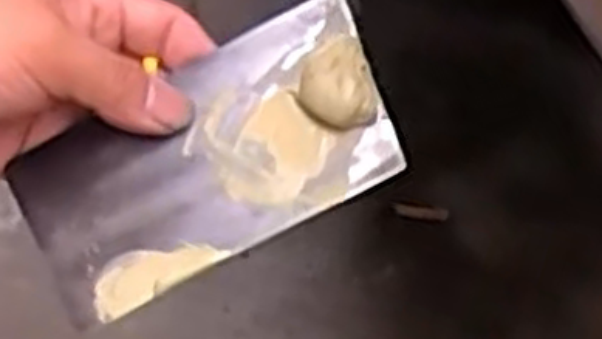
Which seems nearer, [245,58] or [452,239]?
[245,58]

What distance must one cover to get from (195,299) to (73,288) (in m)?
0.430

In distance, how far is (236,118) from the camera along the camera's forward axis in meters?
0.409

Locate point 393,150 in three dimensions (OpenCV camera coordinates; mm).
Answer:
(32, -6, 395)

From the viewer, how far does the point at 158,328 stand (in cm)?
80.0

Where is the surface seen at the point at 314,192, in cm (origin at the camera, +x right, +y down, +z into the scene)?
(0.5, 0.8, 39.3)

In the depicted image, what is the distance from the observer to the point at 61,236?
39.7 centimetres

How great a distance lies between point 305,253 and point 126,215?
45.5cm

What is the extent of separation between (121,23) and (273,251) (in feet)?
1.469

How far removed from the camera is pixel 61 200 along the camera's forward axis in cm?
40.1

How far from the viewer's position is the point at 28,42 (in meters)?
0.366

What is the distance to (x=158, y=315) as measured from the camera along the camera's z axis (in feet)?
2.659

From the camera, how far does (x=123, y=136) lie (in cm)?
40.4

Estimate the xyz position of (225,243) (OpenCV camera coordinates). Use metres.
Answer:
(-0.026, 0.026, 0.390)

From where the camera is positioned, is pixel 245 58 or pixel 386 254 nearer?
pixel 245 58

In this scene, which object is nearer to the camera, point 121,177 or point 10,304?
point 121,177

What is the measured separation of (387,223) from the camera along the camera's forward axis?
865 millimetres

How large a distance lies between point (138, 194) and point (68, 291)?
4.2 cm

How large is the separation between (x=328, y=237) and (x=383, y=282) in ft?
0.181

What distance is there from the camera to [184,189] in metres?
0.398

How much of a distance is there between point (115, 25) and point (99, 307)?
3.97 inches
